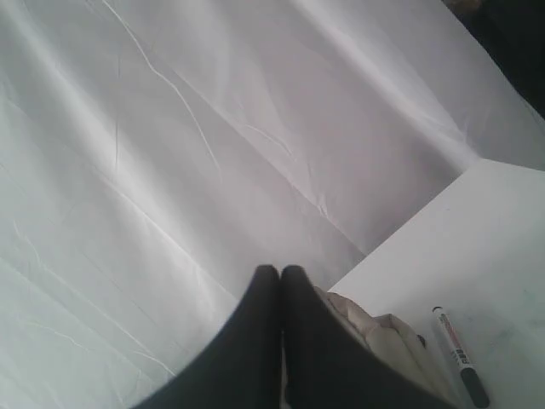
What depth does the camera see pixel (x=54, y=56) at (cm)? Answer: 73.5 centimeters
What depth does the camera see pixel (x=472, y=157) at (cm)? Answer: 81.3 centimeters
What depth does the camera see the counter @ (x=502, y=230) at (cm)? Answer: 52.6 centimeters
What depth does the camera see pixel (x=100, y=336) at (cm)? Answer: 80.9 centimeters
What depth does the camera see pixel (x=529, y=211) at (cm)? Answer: 51.6 centimeters
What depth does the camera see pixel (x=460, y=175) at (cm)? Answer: 75.6 centimeters
